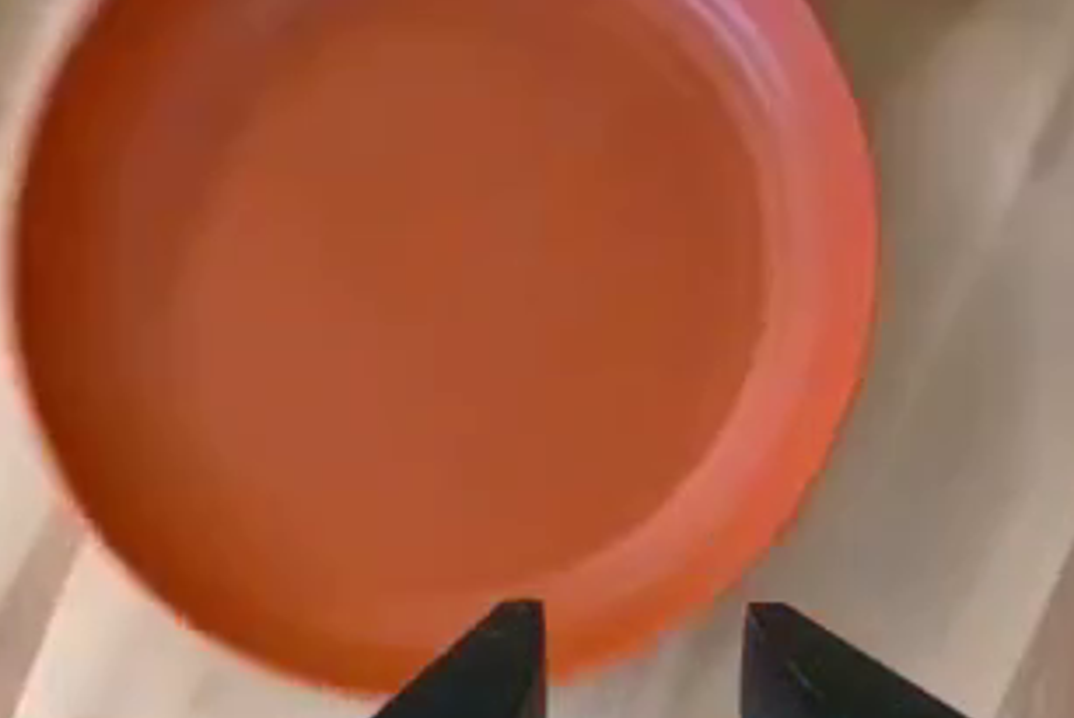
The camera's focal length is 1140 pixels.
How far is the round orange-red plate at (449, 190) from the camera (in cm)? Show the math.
Physical size ≈ 19.7 cm
Opposite edges: (15, 255), (872, 255)
Size in the image = 872 − 15 = 857 px
Distance = focal length × physical size ÷ size in the image = 1140 × 19.7 ÷ 857 = 26.2 cm
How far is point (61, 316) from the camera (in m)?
0.27
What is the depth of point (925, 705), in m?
0.08
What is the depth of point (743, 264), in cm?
26.1
